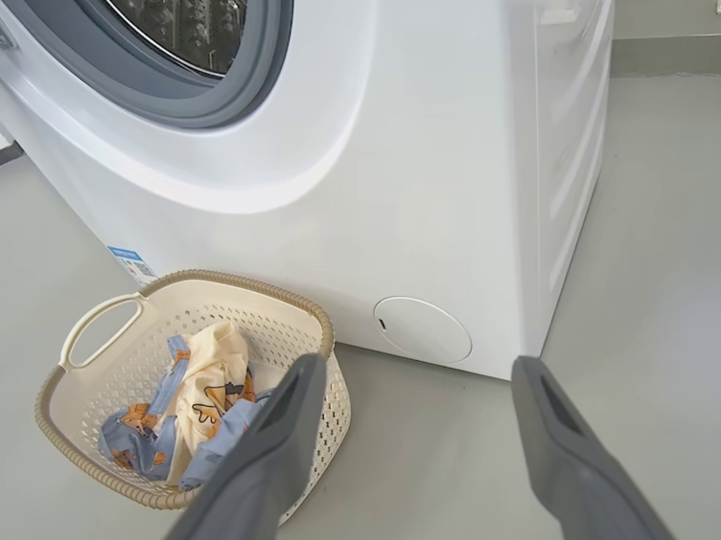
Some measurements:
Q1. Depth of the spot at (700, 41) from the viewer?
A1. around 76.5 cm

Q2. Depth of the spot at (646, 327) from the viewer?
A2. around 46.5 cm

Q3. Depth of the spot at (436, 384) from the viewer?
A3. around 49.3 cm

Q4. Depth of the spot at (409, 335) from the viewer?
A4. around 46.3 cm

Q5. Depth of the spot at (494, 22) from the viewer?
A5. around 23.0 cm

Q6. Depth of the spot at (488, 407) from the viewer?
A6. around 45.4 cm

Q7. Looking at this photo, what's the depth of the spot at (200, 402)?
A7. around 44.7 cm

